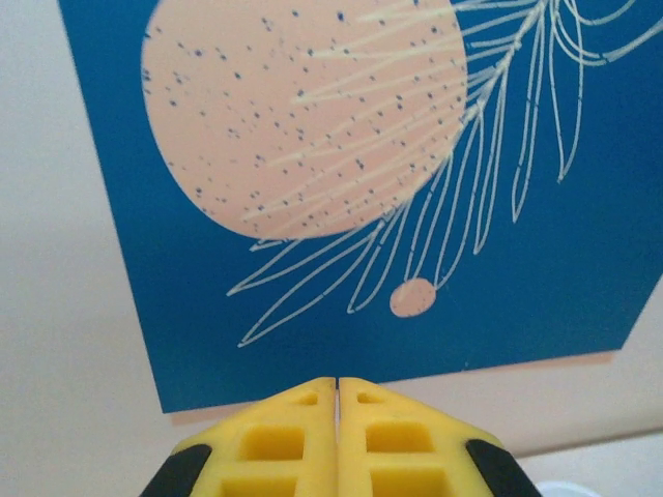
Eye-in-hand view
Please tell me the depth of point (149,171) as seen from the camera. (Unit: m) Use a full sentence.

The distance from the camera to point (149,171) is 0.22 meters.

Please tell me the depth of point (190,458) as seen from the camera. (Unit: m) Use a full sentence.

The distance from the camera to point (190,458) is 0.06 meters.

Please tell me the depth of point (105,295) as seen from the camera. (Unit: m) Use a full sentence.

The distance from the camera to point (105,295) is 0.25 meters.

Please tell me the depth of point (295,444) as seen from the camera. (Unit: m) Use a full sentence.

The distance from the camera to point (295,444) is 0.07 meters.

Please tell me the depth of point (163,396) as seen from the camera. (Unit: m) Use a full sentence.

The distance from the camera to point (163,396) is 0.30 meters.

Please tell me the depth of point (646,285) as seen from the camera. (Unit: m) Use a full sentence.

The distance from the camera to point (646,285) is 0.35 meters.

